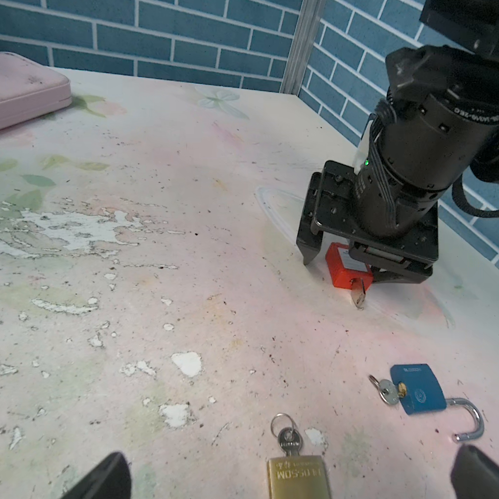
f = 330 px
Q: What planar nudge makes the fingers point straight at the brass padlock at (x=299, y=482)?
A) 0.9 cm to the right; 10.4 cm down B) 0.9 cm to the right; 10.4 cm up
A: A) 0.9 cm to the right; 10.4 cm down
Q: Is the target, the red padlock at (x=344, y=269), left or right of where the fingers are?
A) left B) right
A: B) right
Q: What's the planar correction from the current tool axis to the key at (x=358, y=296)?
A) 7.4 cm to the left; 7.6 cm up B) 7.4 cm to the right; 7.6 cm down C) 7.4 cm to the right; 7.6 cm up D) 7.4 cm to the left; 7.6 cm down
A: B) 7.4 cm to the right; 7.6 cm down
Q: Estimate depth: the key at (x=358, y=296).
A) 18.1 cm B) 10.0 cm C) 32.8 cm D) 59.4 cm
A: C) 32.8 cm
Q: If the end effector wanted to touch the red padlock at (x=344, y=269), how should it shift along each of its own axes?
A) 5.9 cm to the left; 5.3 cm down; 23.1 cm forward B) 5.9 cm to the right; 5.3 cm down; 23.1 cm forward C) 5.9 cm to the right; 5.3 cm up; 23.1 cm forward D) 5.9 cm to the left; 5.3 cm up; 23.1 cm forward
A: B) 5.9 cm to the right; 5.3 cm down; 23.1 cm forward
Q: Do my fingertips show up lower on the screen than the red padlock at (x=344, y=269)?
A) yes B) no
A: A) yes
